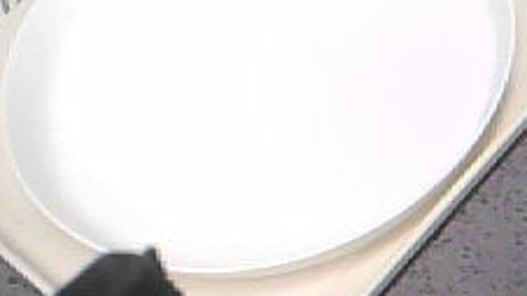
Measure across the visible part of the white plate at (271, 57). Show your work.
Physical size ≈ 18.1 cm
Opposite edges: (5, 134), (512, 7)
Size in the image = √((512 - 5)² + (134 - 7)²) = 523 px
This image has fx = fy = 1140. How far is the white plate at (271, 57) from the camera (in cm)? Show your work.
Distance from the camera = focal length · physical size / size in the image = 1140 · 18.1 / 523 = 39.5 cm
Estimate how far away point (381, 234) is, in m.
0.363
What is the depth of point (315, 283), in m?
0.362
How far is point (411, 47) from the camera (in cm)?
41.2
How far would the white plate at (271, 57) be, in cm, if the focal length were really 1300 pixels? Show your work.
Distance from the camera = focal length · physical size / size in the image = 1300 · 18.1 / 523 = 45.0 cm
